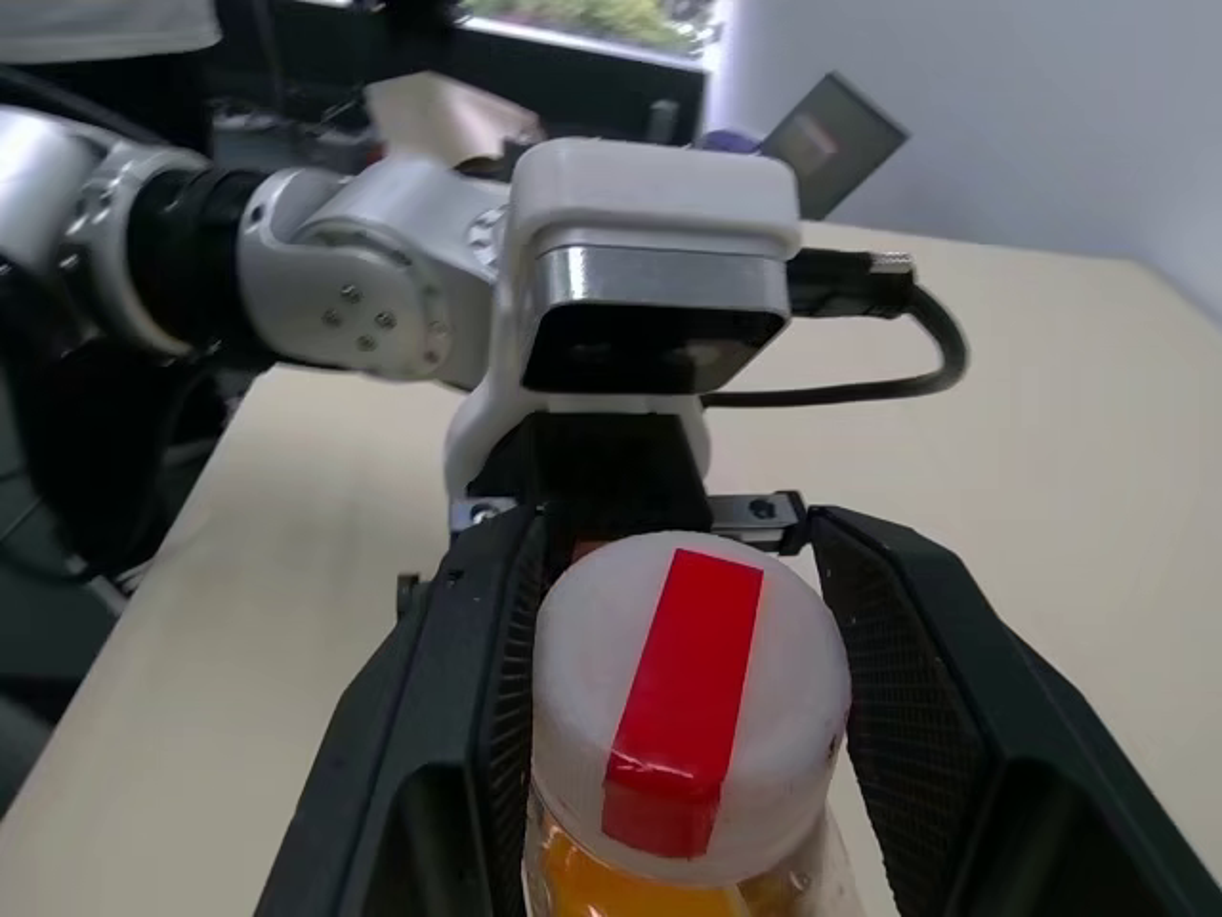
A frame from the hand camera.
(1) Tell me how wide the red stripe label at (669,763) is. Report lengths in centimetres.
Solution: 1.1 centimetres.
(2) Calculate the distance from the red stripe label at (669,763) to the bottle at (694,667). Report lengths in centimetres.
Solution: 1.0 centimetres.
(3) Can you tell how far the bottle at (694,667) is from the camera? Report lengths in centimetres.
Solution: 7.9 centimetres.
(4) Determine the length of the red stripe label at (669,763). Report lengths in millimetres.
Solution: 33 millimetres.
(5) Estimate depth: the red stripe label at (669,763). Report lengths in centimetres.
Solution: 7.2 centimetres.
